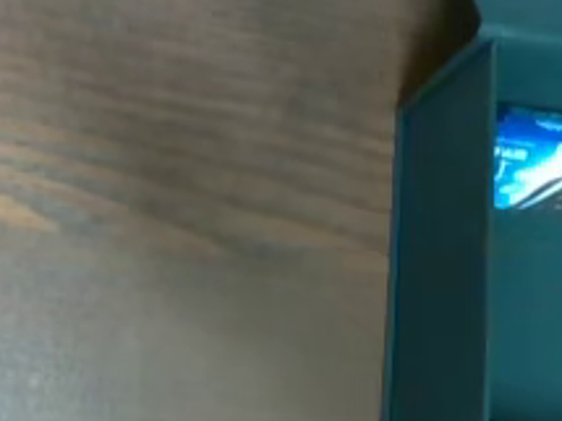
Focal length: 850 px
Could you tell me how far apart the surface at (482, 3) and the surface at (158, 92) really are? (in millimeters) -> Looks like 135 mm.
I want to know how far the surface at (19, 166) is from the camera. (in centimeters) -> 35.1 cm or so.
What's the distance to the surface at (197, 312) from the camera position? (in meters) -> Around 0.357 m.
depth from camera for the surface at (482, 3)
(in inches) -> 13.1 in.
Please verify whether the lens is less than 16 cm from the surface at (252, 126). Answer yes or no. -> No.
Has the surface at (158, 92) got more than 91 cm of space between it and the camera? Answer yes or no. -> No.
